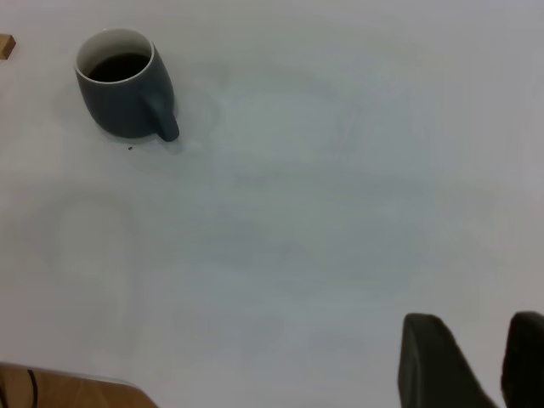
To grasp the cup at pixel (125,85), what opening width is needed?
roughly 9 centimeters
